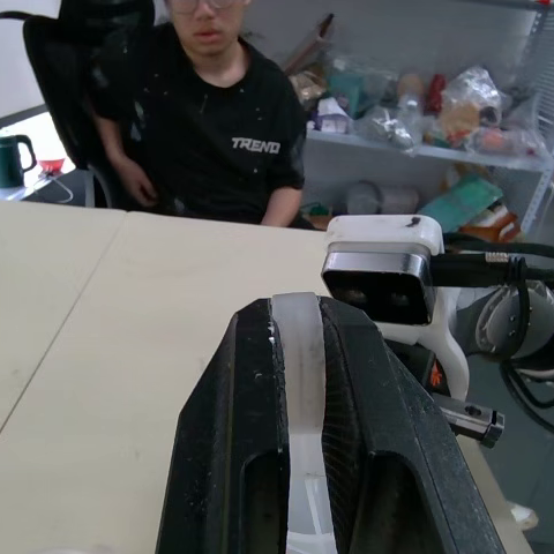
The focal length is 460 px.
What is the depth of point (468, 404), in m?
0.209
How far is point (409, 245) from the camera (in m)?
0.175
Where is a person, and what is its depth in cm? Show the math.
Position in the image: (215, 104)
Opposite edges: (94, 121), (304, 110)
Size in the image = √((304 − 94)² + (121 − 110)²) = 210 px
Real size ≈ 47.9 cm
Depth = focal length × real size ÷ size in the image = 460 × 47.9 ÷ 210 = 104.9 cm
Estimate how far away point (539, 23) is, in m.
1.475
